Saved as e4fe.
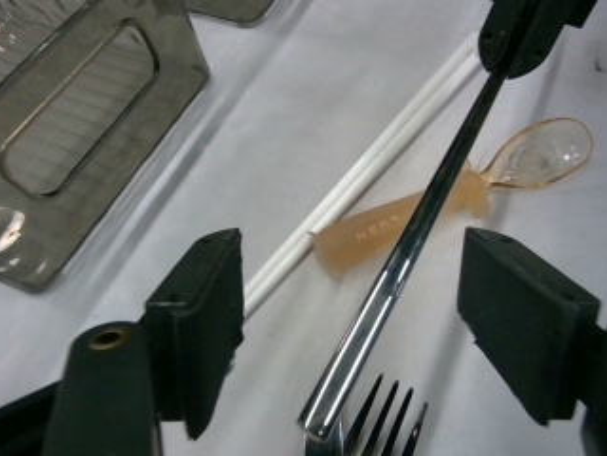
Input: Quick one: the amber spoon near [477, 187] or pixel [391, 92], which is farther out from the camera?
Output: pixel [391, 92]
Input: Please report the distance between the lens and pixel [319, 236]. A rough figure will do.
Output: ~169 millimeters
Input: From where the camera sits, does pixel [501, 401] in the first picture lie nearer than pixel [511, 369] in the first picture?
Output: no
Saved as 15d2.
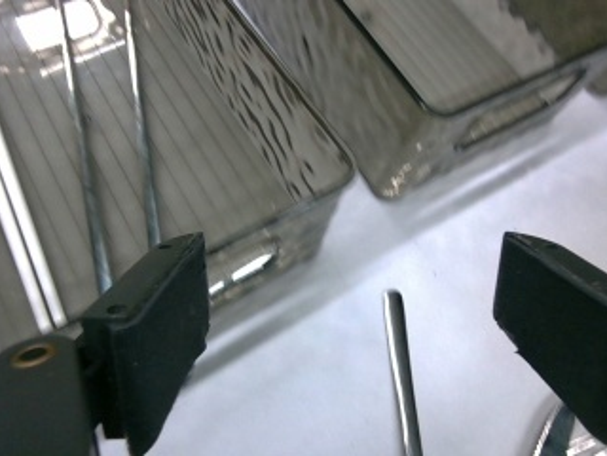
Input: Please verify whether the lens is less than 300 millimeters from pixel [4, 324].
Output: yes
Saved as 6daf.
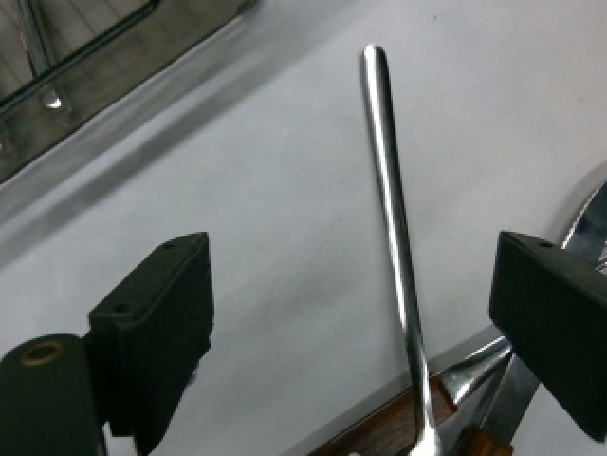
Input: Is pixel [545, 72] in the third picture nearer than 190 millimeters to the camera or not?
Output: yes
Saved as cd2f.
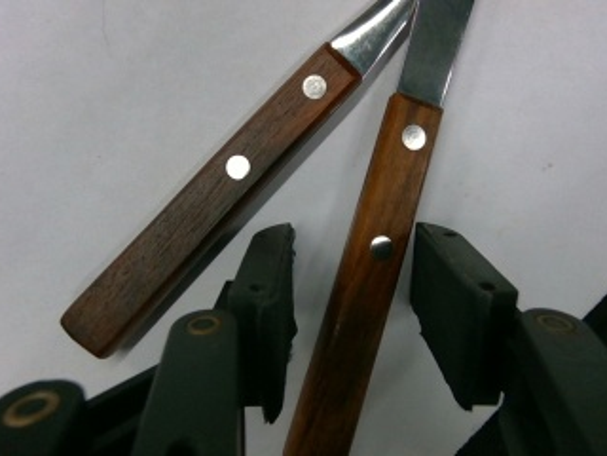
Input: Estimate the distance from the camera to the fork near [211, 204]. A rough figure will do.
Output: ~104 millimeters
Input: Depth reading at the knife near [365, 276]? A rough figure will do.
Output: ~101 millimeters
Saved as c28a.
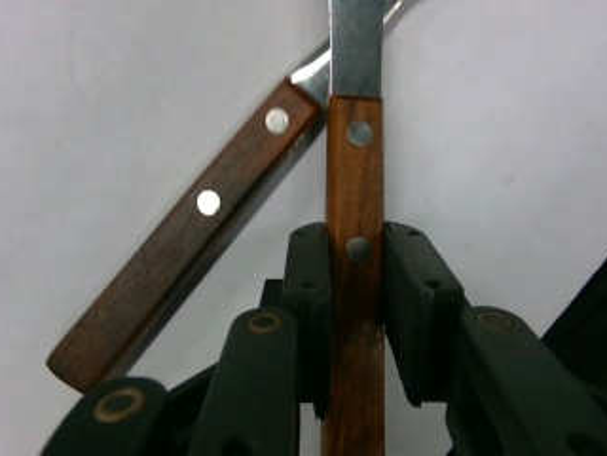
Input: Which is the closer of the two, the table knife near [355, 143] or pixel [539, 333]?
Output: the table knife near [355, 143]
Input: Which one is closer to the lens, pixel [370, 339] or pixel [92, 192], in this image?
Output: pixel [370, 339]
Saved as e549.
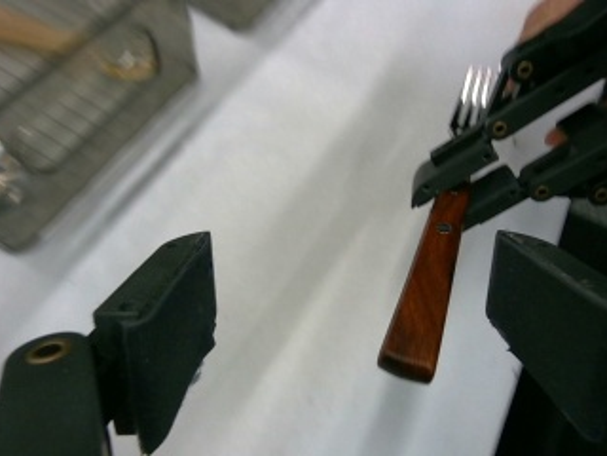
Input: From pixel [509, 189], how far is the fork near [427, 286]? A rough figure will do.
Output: ~67 millimeters
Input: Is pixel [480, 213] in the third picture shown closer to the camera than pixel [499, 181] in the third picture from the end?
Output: no
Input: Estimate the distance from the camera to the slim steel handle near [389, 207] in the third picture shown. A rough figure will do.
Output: ~144 millimeters
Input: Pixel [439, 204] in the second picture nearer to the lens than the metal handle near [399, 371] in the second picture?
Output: no
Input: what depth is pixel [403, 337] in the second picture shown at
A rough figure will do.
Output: ~201 millimeters
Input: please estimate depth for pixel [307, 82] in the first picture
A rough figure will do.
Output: ~231 millimeters
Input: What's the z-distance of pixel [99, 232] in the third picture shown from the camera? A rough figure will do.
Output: ~144 millimeters
